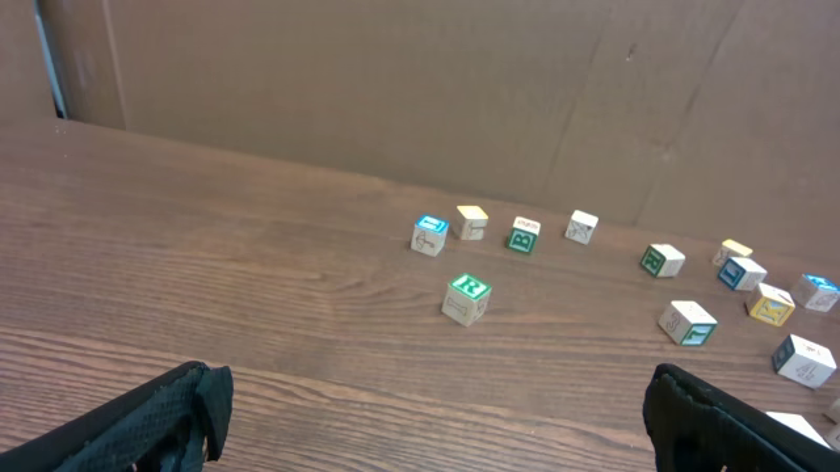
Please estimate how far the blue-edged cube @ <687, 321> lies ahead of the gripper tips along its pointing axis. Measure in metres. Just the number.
0.247
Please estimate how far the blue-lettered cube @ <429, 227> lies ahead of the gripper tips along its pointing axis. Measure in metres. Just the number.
0.338
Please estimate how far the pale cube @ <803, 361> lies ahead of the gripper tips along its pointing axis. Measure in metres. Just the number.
0.216
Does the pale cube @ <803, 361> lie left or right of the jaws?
right
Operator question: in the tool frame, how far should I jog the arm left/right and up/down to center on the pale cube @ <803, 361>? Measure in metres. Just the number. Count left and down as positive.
-0.337, 0.189
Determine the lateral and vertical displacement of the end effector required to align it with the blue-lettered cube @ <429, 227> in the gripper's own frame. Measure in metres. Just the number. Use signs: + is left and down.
-0.009, 0.116
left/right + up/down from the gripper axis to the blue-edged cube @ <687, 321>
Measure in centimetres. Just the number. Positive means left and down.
-24.6, 16.9
